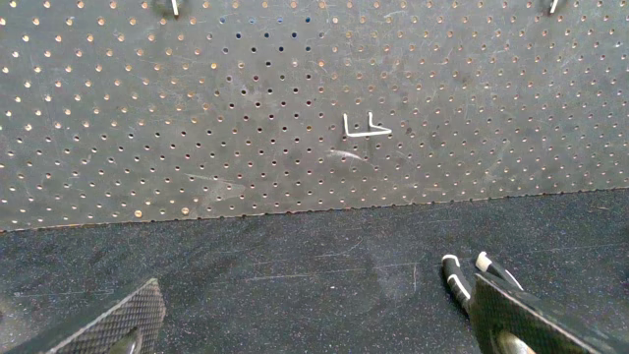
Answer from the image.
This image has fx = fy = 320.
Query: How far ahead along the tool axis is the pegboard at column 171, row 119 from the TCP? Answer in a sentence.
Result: Along the tool axis, the pegboard at column 171, row 119 sits beyond the tool tip by 0.234 metres.
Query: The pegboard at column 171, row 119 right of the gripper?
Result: no
